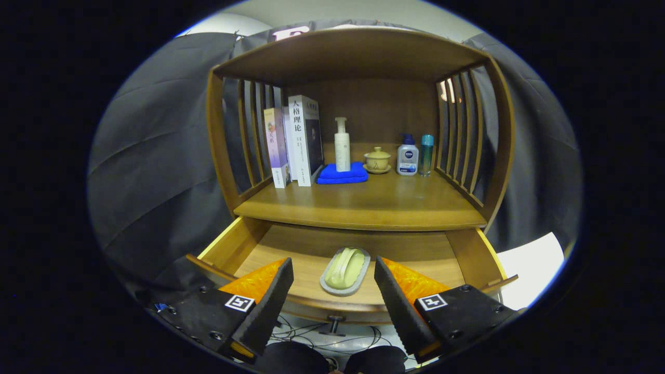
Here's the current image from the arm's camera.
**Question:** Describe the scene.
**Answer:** A wooden cabinet with slatted sides holds upright books, a pump bottle on a folded blue cloth, a lidded cup and two more bottles. Below the shelf, an open drawer contains a pale green object with a grey edge. Two black and orange gripper jaws reach in from the front, and dark fabric hangs behind the cabinet.

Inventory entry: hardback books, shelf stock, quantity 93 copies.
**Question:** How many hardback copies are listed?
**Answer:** The entry lists 93 copies.

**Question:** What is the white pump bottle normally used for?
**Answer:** Dispensing liquid, such as soap or lotion

**Question:** How far back from the lens is the drawer @ 306,262, in mm?
**Answer:** About 327mm

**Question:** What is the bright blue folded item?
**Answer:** A folded cloth or towel

